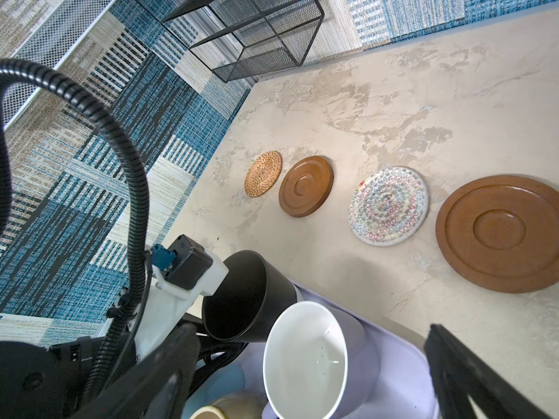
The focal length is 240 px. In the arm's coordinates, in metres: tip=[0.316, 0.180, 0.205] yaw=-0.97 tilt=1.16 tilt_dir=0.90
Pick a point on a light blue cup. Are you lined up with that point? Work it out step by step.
Light blue cup: pixel (226, 381)
Spot straight below the gripper: (418, 362)
Offset right in the picture ≈ -0.229 m
Offset up in the picture ≈ -0.014 m
Picture right, in the arm's axes = (cos(yaw), sin(yaw)) = (cos(-0.97), sin(-0.97)) = (0.565, -0.825)
Picture up, in the arm's axes = (-sin(yaw), cos(yaw)) = (0.825, 0.565)
Move = offset right × picture right + offset up × picture up = -0.229 × (0.565, -0.825) + (-0.014) × (0.825, 0.565) = (-0.141, 0.181) m
Goal = tip + move = (0.316, 0.180) + (-0.141, 0.181) = (0.175, 0.361) m
Length of the move = √((-0.141)² + 0.181²) = 0.229 m
Lined up (within 0.02 m)? 0.229 ≥ 0.02, so no
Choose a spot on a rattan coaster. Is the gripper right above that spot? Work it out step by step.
Rattan coaster: pixel (263, 173)
Spot straight below the gripper: (418, 362)
Offset right in the picture ≈ -0.234 m
Offset up in the picture ≈ 0.329 m
Picture right, in the arm's axes = (cos(yaw), sin(yaw)) = (cos(-0.97), sin(-0.97)) = (0.565, -0.825)
Picture up, in the arm's axes = (-sin(yaw), cos(yaw)) = (0.825, 0.565)
Move = offset right × picture right + offset up × picture up = -0.234 × (0.565, -0.825) + 0.329 × (0.825, 0.565) = (0.139, 0.379) m
Goal = tip + move = (0.316, 0.180) + (0.139, 0.379) = (0.455, 0.559) m
Length of the move = √(0.139² + 0.379²) = 0.404 m
Lined up (within 0.02 m)? 0.404 ≥ 0.02, so no
